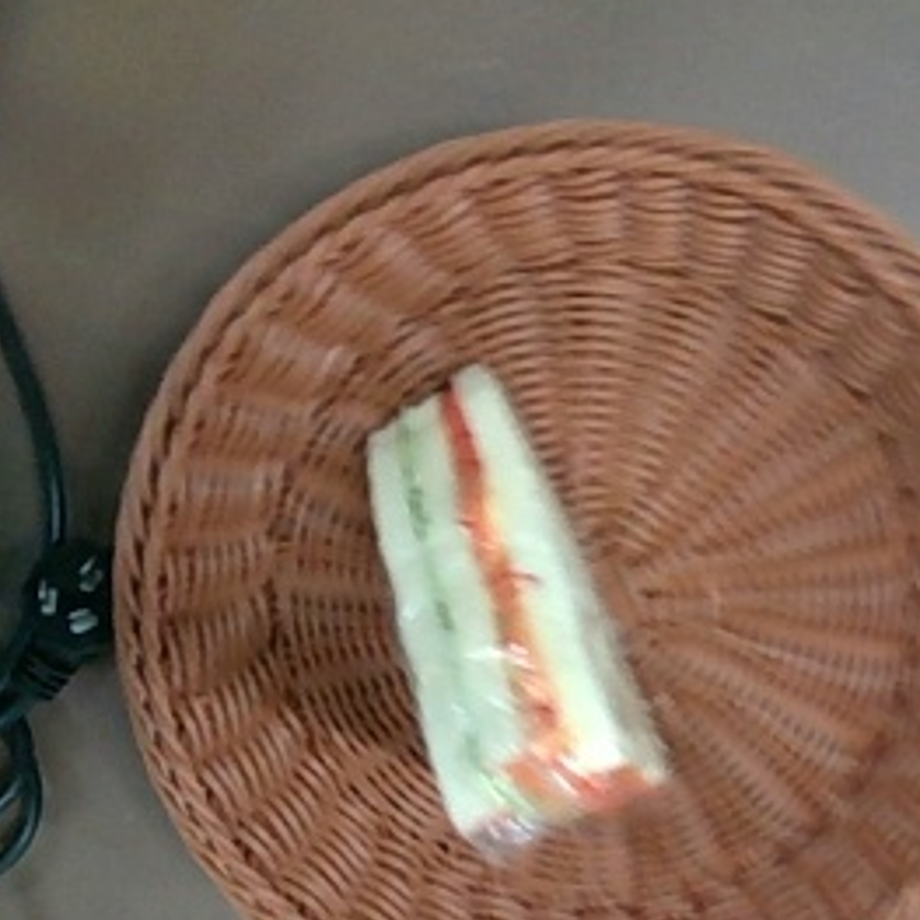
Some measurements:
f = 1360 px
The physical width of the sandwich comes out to 5.5 centimeters.
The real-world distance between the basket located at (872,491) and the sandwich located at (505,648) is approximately 14.7 centimeters.
